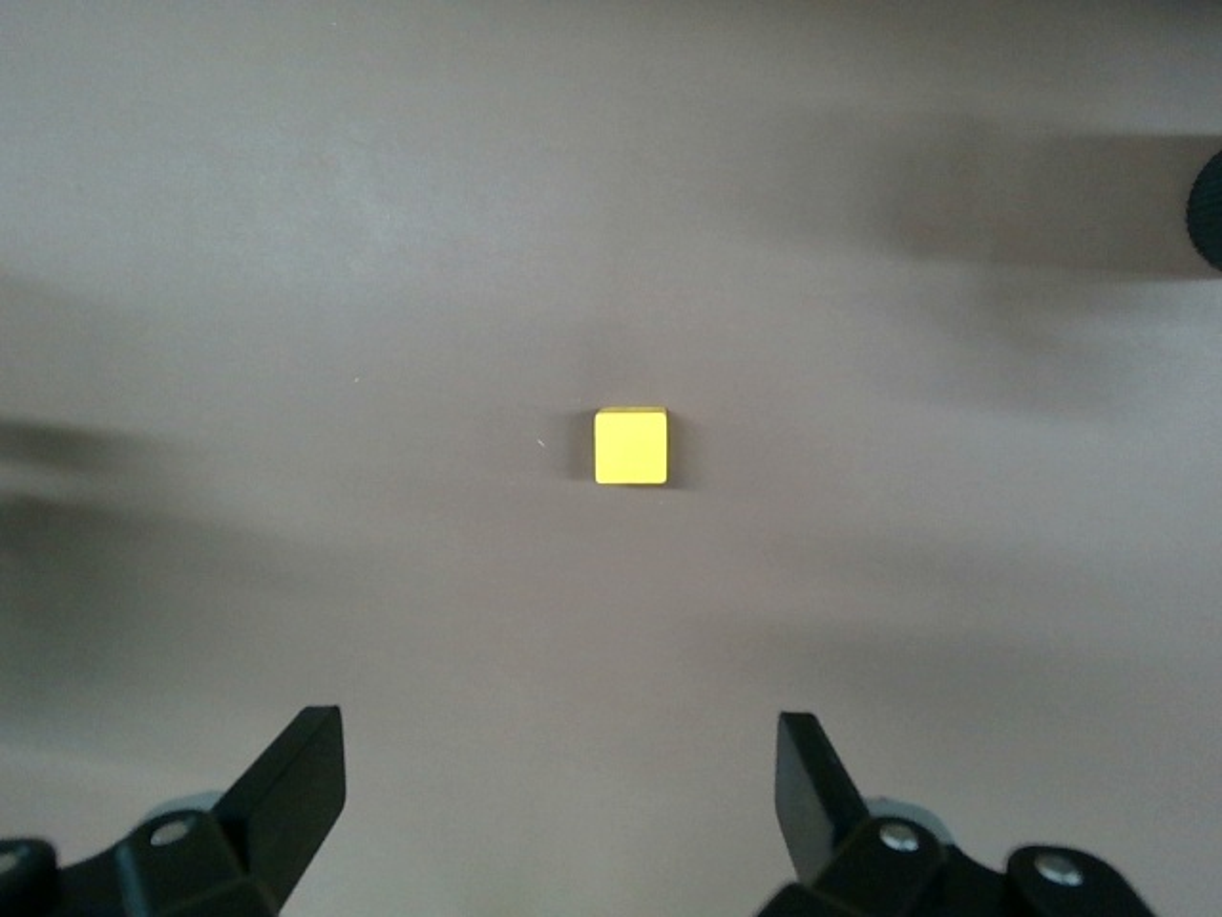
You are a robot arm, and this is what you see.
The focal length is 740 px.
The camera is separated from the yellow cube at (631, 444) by 51.3 centimeters.
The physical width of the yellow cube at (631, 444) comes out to 5.0 centimeters.
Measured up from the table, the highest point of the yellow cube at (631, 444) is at 4.9 centimeters.
